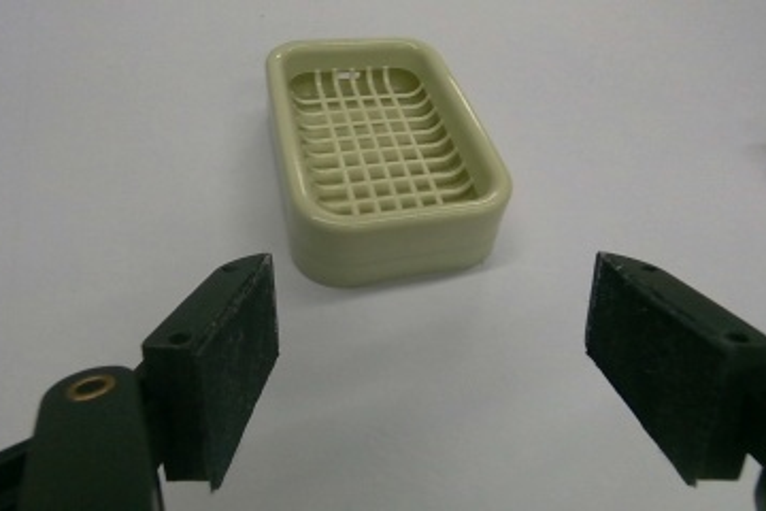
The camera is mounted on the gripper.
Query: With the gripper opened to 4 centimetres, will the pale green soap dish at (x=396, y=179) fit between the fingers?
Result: no
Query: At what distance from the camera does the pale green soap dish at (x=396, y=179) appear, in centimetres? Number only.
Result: 19.2
